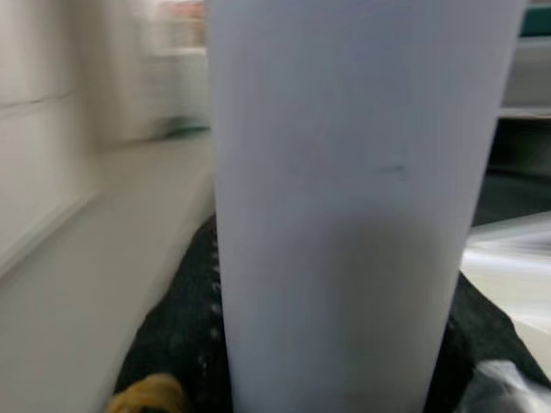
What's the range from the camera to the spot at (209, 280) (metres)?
Somewhere near 0.063 metres.

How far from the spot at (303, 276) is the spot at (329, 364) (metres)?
It comes to 0.013 metres.

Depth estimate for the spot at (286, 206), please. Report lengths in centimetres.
It's roughly 5.2 centimetres from the lens.

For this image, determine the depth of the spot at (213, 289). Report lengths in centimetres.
6.1 centimetres or so.

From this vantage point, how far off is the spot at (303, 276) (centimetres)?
The spot at (303, 276) sits about 5.2 centimetres away.

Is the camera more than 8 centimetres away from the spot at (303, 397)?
No

